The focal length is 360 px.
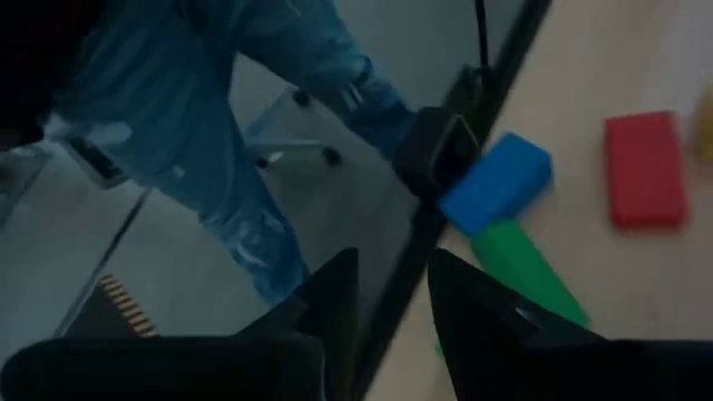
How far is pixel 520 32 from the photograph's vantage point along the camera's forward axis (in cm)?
27.0

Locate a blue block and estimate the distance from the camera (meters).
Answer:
(496, 184), 0.200 meters

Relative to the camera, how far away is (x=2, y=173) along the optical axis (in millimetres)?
1982

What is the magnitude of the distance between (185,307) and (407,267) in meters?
1.237

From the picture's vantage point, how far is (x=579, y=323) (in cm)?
16.0

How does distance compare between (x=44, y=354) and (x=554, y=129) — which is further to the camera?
(x=554, y=129)

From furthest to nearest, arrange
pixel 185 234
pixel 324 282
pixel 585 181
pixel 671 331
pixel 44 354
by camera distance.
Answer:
pixel 185 234, pixel 585 181, pixel 671 331, pixel 324 282, pixel 44 354

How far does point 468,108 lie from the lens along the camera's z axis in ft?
0.792

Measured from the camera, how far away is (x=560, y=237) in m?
0.199

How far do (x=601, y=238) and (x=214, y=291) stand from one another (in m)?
1.231

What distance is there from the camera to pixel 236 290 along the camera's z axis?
117.8cm

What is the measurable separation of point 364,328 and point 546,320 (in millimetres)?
177

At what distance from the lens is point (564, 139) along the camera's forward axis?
0.222 metres

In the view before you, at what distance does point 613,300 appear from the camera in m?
0.177

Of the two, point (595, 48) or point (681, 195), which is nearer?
point (681, 195)

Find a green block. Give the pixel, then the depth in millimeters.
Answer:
(529, 273), 174 millimeters

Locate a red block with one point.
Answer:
(645,167)

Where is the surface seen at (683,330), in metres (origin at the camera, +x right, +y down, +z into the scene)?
(0.145, 0.058, 0.160)

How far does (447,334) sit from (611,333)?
132 millimetres

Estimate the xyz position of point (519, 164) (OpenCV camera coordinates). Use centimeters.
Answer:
(8.9, -2.1, 19.9)
